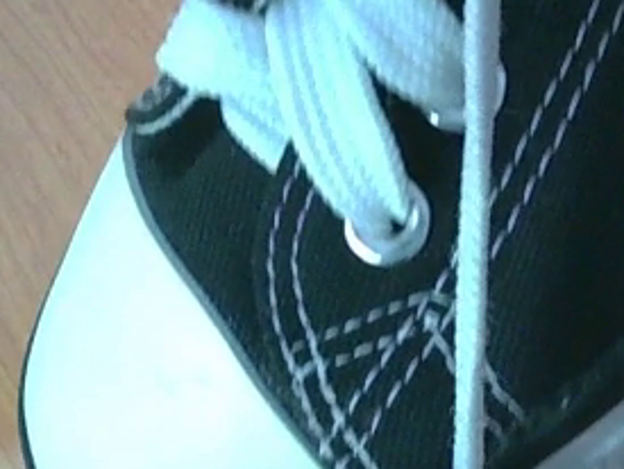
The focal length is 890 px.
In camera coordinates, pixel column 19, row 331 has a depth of 23 centimetres.
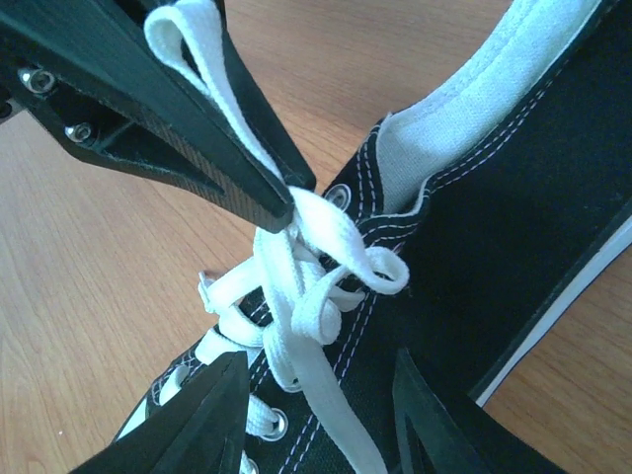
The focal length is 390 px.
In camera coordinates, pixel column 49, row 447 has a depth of 22 centimetres.
